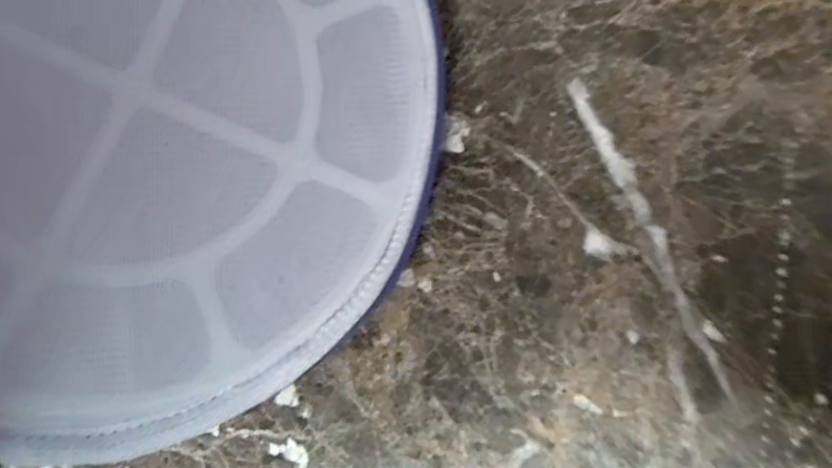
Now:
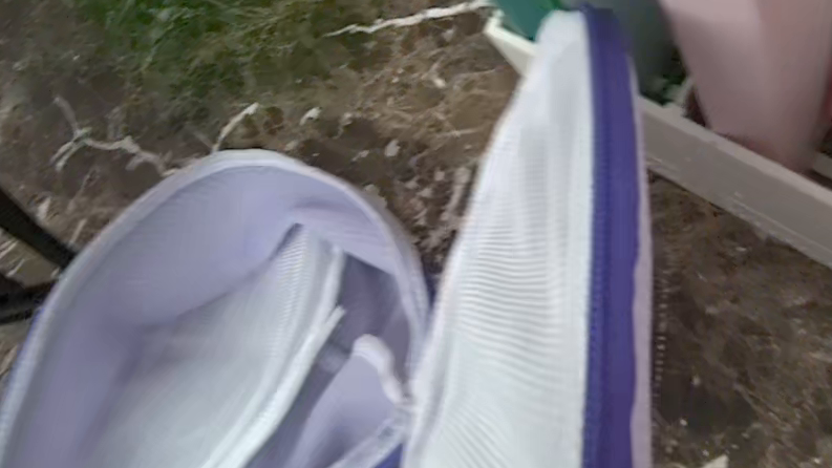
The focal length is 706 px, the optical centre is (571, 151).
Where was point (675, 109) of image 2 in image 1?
out of view
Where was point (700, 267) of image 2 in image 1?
out of view
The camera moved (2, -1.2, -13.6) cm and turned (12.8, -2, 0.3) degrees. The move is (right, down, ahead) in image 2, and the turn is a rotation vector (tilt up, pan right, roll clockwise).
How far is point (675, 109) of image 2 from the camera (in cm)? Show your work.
In image 1: out of view, so can't triangulate
Estimated depth: about 23.1 cm
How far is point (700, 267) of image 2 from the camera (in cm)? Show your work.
In image 1: out of view, so can't triangulate
Estimated depth: about 30.2 cm
